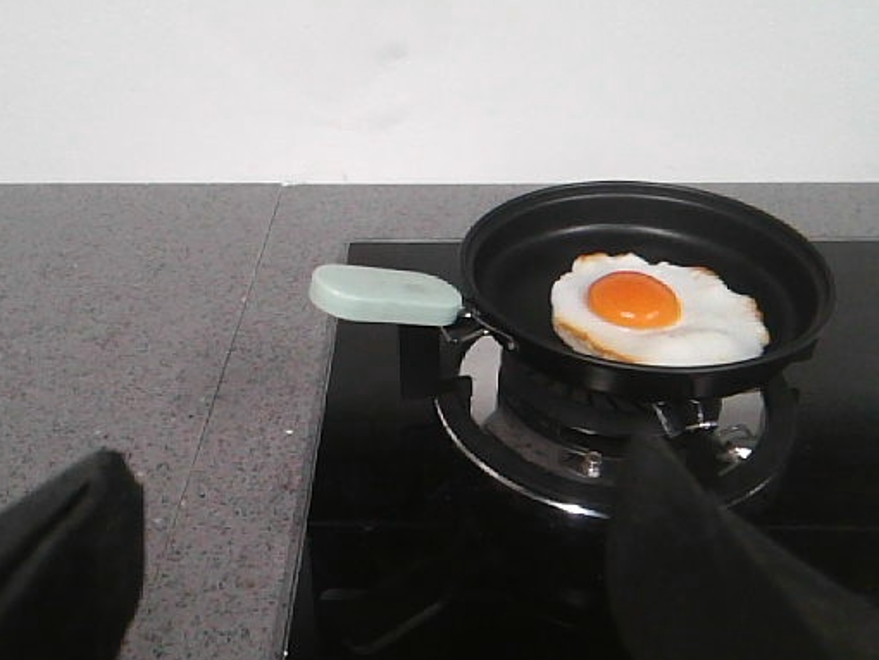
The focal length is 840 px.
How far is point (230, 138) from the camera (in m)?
0.652
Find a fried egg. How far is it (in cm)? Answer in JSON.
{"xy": [624, 307], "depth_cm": 37.8}
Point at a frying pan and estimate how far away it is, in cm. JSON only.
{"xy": [521, 247], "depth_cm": 44.1}
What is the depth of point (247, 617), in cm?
33.9
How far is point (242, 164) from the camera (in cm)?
66.4
